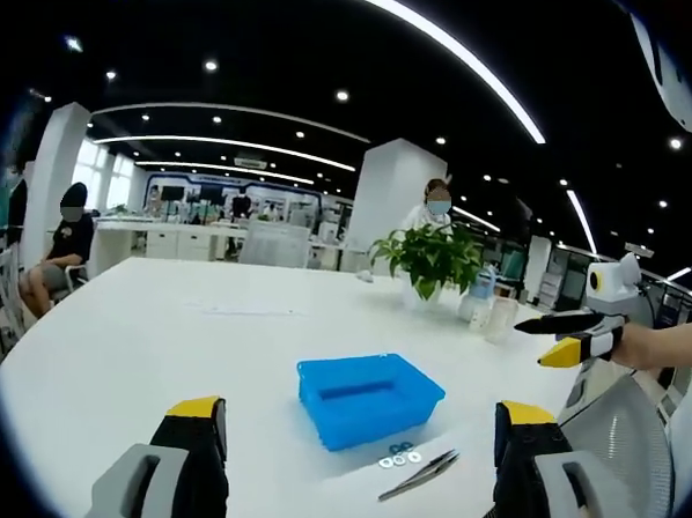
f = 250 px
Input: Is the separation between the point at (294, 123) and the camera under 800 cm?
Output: yes
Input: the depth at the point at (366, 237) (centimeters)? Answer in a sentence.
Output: From the viewpoint of this photo, the point at (366, 237) is 353.2 cm away.
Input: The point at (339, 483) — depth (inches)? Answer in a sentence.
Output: The point at (339, 483) has a depth from the camera of 6.4 in.
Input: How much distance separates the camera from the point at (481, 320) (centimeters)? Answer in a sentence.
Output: From the lens, the point at (481, 320) is about 70.3 cm away.
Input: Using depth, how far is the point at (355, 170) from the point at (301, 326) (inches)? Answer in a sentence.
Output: In the real scene, the point at (355, 170) and the point at (301, 326) are separated by 191.9 in, point to point.
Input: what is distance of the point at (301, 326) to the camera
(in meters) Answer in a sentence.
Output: Measured from the camera, the point at (301, 326) is 0.540 m away.
